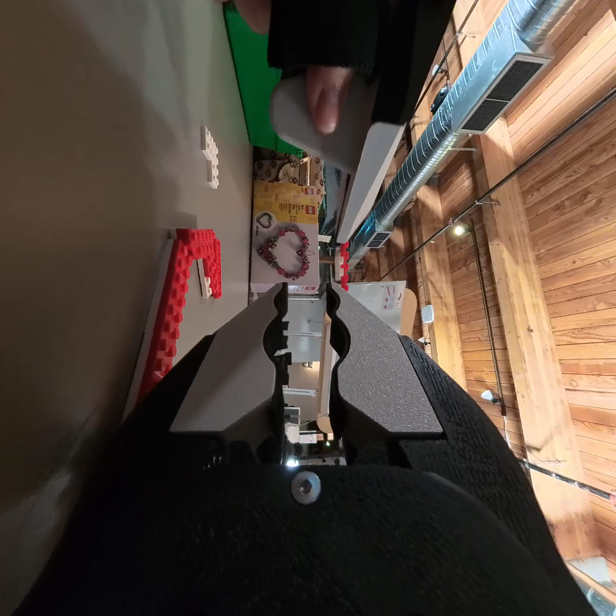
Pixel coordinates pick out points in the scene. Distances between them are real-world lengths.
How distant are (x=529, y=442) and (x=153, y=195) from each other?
126.38 inches

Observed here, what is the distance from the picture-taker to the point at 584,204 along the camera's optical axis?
2197mm

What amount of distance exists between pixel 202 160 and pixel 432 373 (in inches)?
7.71

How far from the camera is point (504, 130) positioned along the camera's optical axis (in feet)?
9.564

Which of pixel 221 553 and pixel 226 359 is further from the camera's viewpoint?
pixel 226 359

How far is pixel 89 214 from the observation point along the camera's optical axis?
0.073 metres

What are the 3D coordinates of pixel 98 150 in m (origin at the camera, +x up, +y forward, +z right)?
(0.046, 0.076, -0.062)

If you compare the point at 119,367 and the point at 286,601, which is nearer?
the point at 286,601

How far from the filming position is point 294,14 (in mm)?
92

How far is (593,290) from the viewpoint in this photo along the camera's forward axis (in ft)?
6.998

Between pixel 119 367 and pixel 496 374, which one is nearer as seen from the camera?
pixel 119 367

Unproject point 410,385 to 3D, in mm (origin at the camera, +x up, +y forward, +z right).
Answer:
(-23, 76, 30)

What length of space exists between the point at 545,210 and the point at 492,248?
54.5 centimetres

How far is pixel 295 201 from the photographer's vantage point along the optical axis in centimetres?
56.8

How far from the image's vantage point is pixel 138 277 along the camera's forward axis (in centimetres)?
9.9

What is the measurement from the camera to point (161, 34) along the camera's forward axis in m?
0.117

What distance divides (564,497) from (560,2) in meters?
3.649

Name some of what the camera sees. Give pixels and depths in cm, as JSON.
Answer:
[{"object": "curved red plate assembly", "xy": [183, 284], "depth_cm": 12.4}]
